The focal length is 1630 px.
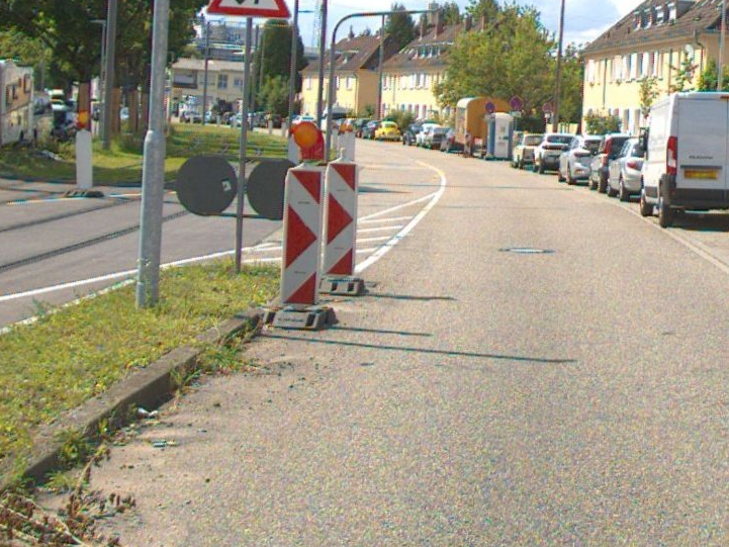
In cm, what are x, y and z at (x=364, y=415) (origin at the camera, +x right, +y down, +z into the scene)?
(1, 73, 901)

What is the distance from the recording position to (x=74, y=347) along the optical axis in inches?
418

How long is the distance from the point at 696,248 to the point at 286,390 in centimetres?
1355

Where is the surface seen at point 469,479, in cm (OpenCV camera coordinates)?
(47, 87, 732)

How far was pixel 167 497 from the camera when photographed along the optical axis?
7.09m

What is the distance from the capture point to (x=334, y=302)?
1509 centimetres

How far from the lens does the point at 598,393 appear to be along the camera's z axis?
973 centimetres

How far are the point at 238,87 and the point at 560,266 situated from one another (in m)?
6.99

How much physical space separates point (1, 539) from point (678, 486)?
2822mm

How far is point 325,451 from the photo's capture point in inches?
319

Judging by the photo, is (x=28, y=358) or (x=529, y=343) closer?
(x=28, y=358)

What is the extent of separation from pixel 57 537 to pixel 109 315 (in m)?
6.40

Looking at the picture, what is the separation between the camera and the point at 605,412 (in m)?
9.08

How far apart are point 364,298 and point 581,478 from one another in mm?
7954

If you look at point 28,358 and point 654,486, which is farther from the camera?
point 28,358

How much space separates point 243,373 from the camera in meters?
10.5

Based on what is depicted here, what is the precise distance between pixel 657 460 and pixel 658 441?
43 centimetres

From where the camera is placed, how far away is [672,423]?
28.4 ft

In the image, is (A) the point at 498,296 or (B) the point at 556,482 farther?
(A) the point at 498,296

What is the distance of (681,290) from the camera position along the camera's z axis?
16.3 meters

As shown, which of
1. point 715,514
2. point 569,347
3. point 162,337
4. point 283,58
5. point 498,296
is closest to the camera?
point 715,514

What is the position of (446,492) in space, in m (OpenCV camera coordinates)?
(0.35, 0.88, 7.04)

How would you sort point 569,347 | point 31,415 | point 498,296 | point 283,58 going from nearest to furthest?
point 31,415, point 569,347, point 283,58, point 498,296
